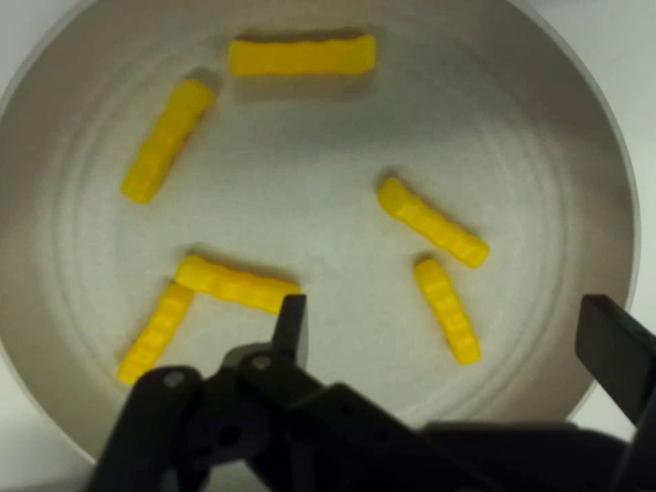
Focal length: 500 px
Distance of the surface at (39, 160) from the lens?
19.0 centimetres
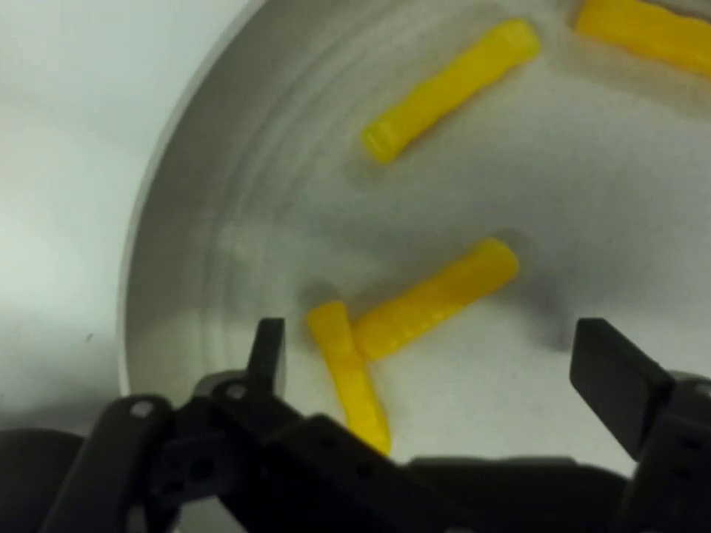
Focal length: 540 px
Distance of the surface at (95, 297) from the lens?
17.4 centimetres
